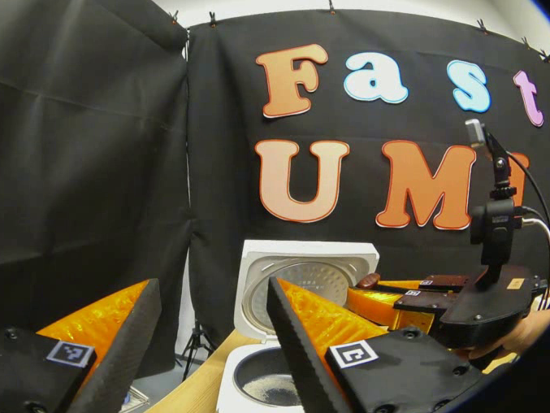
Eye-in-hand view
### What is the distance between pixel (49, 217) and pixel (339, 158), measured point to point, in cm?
Straight line: 91.5cm.

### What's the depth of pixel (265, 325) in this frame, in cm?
It's roughly 52.6cm from the lens.

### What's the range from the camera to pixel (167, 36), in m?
That's 0.815m.

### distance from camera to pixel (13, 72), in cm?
Estimated at 23.3cm.

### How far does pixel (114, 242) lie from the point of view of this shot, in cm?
Around 64.3cm.

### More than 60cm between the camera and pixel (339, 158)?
yes

